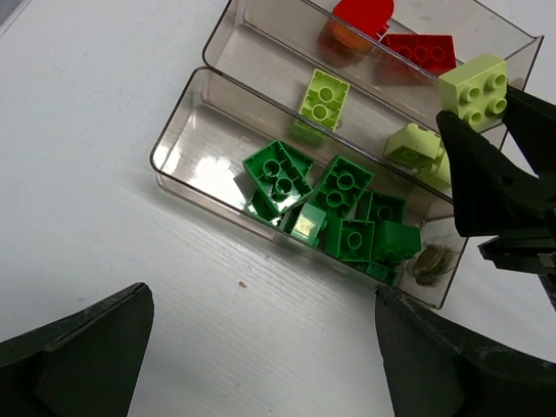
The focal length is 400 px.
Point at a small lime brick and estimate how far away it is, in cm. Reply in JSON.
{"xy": [473, 89], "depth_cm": 23.0}
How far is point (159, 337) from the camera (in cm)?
30.8
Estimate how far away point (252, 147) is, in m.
0.329
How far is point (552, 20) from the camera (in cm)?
40.2
